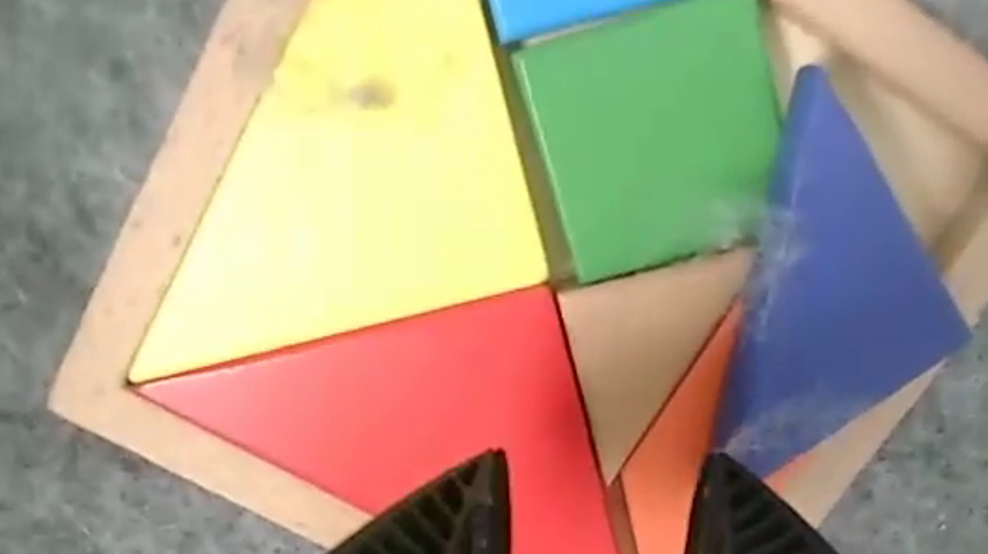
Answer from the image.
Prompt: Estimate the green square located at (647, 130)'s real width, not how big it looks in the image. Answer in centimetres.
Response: ~3.4 centimetres.

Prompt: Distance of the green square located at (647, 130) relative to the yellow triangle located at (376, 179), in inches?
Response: ~1.6 inches.

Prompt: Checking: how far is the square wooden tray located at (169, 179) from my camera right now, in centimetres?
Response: ~12.4 centimetres.

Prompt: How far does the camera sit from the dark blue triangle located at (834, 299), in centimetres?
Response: ~12.6 centimetres.

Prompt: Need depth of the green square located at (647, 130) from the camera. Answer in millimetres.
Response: ~124 millimetres.

